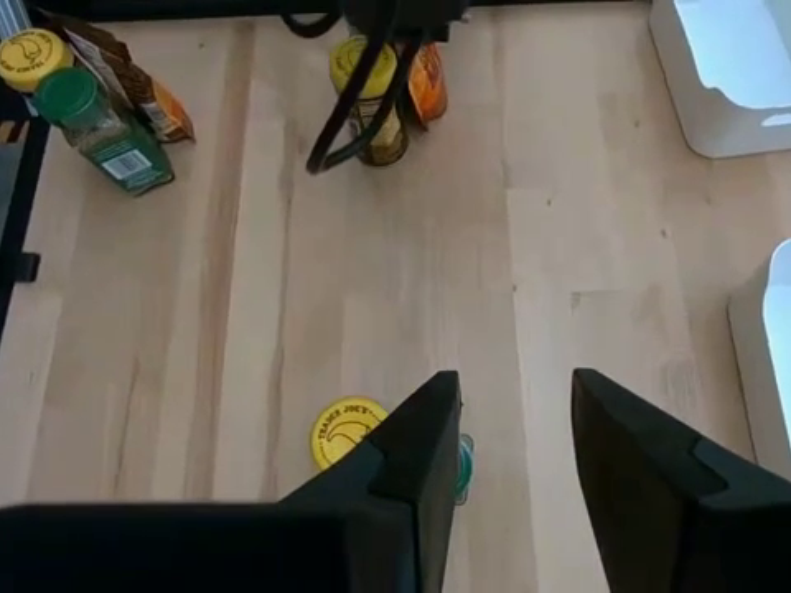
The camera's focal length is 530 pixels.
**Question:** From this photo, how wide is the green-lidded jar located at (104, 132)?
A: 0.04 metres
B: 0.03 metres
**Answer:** A

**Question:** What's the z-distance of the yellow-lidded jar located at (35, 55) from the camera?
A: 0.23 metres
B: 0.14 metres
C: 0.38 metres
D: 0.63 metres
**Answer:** C

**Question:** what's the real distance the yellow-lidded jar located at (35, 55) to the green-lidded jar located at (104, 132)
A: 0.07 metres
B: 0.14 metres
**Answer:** A

